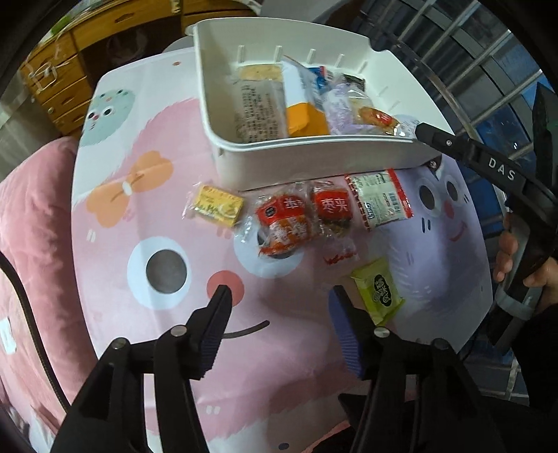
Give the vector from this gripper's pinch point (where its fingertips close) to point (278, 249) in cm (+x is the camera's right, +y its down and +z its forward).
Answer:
(0.1, -2.4, 5.4)

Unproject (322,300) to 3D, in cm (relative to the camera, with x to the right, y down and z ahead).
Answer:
(4.4, 6.4, 20.4)

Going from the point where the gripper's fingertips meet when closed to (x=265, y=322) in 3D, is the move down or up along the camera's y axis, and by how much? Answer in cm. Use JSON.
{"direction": "down", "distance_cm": 4.5}

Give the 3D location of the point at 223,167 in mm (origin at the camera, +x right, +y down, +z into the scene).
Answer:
(-43, -55, 160)

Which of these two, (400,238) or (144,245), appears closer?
(144,245)

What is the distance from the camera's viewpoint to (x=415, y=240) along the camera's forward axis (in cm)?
24.8

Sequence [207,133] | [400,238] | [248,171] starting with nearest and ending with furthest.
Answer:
[207,133] → [248,171] → [400,238]

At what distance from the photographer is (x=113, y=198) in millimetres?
180

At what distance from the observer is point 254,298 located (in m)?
0.192

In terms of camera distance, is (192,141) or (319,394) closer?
(319,394)

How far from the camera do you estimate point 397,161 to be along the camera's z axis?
22.4 cm

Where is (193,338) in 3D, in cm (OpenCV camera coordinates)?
(-3.2, 3.9, 7.1)

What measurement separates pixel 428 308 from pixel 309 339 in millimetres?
182

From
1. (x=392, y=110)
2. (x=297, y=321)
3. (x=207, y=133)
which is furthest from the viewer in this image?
(x=392, y=110)

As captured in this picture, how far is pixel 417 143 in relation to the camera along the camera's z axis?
0.173 meters

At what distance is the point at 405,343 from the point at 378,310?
14.6 centimetres

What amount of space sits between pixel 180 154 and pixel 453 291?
0.428m

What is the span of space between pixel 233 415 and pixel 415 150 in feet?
1.142

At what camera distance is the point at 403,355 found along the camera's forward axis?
60 millimetres

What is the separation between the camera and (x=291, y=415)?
170 millimetres

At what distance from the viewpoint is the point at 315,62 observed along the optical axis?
28.3 centimetres

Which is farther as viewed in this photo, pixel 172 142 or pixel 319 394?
pixel 172 142

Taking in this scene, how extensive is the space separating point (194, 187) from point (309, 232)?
0.122m

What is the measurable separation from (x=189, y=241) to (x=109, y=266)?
0.308 ft

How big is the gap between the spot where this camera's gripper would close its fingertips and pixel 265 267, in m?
0.070

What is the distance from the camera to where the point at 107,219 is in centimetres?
17.4

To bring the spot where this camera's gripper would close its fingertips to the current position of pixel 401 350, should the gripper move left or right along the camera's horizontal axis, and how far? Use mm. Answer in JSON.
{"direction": "right", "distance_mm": 47}
